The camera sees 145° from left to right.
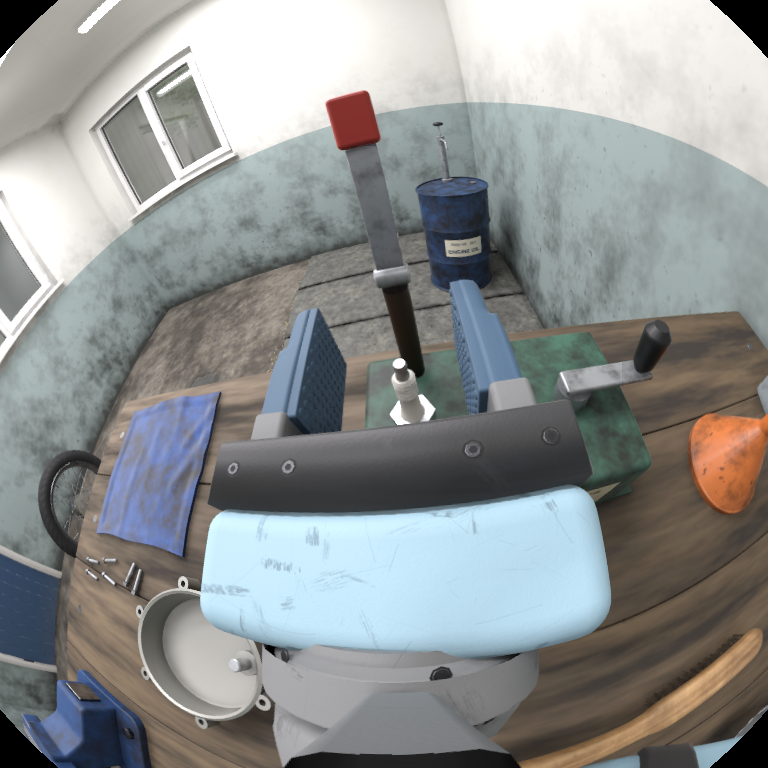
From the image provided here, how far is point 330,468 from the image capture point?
6.7 cm

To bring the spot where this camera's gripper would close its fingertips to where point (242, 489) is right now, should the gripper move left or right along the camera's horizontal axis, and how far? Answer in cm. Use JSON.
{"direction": "left", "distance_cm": 3.9}

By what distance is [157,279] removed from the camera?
2427 mm

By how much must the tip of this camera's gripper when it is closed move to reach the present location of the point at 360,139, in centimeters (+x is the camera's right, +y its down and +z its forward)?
(-1.5, -9.3, -1.7)

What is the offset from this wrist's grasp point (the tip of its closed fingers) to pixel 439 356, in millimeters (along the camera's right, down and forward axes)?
(40, 3, 107)

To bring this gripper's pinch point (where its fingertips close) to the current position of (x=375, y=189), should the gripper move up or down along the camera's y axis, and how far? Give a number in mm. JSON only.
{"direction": "up", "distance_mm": 74}

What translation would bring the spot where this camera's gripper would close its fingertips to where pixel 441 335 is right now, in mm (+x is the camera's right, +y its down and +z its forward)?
(283, -217, 1350)

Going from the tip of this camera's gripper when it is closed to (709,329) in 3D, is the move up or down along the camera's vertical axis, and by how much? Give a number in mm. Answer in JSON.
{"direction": "up", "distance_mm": 56}

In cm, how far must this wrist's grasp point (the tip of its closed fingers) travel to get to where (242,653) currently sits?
26.2

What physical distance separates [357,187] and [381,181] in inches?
0.50

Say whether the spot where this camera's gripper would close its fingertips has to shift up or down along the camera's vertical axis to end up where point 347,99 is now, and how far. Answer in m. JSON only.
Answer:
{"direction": "up", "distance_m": 0.109}

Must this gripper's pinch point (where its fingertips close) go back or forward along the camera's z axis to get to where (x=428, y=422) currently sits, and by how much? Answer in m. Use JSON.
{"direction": "back", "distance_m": 0.061}

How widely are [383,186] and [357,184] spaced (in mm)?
13

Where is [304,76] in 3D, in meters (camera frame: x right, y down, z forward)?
(-0.532, -2.056, 1.227)

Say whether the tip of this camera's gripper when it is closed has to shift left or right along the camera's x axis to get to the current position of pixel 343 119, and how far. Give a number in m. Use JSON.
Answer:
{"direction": "left", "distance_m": 0.023}

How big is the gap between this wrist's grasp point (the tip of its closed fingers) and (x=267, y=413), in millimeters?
66

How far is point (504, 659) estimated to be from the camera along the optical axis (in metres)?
0.038

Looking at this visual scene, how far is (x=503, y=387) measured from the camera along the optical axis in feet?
0.245

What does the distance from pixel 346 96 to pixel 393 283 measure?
0.350 feet

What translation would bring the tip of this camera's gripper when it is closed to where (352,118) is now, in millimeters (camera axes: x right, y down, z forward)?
(-18, -101, -25)
